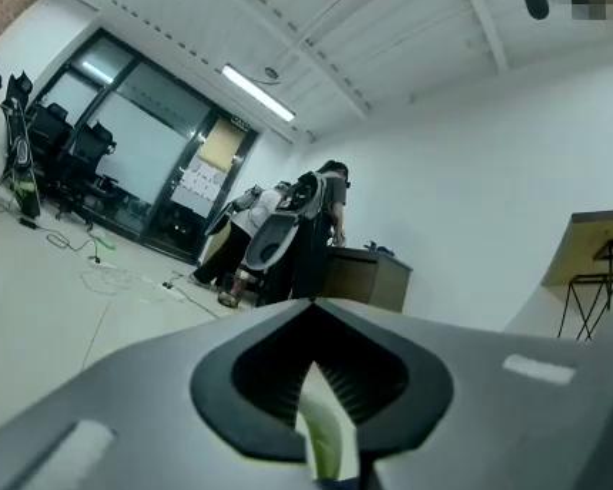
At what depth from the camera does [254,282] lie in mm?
3050

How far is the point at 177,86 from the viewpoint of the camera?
8.497 feet

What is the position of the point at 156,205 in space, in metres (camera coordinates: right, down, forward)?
(-2.192, -0.486, 2.727)

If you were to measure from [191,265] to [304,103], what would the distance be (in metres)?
3.02

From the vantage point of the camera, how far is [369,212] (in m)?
2.10

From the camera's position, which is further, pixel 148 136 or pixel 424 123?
pixel 148 136

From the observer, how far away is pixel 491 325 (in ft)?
3.59

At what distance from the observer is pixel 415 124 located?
197.5 centimetres

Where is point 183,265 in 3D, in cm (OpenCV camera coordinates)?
(-162.9, 32.5, 268.7)

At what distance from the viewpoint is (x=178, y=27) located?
1.80 meters

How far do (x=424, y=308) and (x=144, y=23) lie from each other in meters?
4.88

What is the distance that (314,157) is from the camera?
10.697 feet

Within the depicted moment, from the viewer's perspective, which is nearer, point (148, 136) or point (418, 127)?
point (418, 127)

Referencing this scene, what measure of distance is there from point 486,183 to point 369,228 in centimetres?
109.2

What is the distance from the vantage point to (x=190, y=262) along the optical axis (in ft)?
10.14

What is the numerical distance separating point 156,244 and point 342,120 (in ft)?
11.18

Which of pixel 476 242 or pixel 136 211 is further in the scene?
pixel 136 211

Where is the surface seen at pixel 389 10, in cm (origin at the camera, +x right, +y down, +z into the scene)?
(84.5, -221.9, 123.6)

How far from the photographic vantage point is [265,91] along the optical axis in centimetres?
229.6

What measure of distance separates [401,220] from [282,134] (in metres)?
2.73

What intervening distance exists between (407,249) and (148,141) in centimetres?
361.7
